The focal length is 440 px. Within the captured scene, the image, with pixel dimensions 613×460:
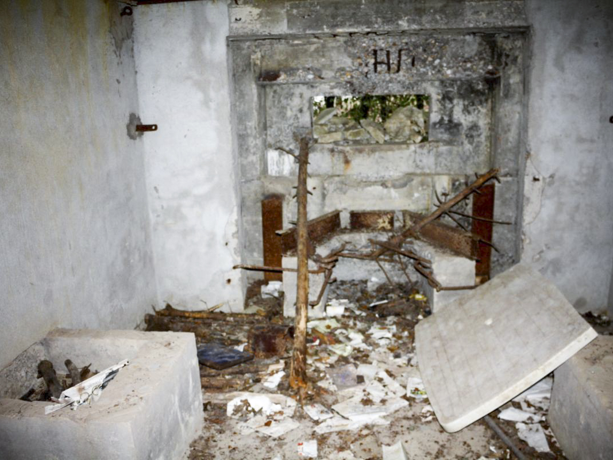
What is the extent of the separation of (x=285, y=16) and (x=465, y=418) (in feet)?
13.7

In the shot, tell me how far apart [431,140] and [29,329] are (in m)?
4.51

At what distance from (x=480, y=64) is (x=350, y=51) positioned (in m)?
1.47

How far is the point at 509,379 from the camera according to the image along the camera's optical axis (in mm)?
3190

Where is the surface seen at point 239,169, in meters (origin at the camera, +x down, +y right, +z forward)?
(-0.72, -0.80, 5.35)

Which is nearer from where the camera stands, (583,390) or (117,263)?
(583,390)

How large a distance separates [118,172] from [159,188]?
0.68 metres

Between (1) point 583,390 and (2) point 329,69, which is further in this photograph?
(2) point 329,69

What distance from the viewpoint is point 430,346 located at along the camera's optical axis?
4.16 metres

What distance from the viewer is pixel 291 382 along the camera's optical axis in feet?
12.3

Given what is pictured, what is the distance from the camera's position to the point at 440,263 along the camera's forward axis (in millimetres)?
4778

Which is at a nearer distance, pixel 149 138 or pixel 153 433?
pixel 153 433

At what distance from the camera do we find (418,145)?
17.8ft

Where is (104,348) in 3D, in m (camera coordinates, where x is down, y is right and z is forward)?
(0.83, -1.42, 3.16)

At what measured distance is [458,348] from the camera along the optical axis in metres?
3.86

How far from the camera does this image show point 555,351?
10.2 feet

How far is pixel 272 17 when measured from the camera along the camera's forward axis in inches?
187

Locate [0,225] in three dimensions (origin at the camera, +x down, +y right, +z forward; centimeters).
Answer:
(-3, -199, 295)

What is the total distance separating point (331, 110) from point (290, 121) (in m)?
0.94

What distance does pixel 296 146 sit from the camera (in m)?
5.57

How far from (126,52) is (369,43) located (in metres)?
2.62

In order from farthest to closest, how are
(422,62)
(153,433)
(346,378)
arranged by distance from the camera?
1. (422,62)
2. (346,378)
3. (153,433)

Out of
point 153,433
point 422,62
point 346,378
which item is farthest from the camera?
point 422,62
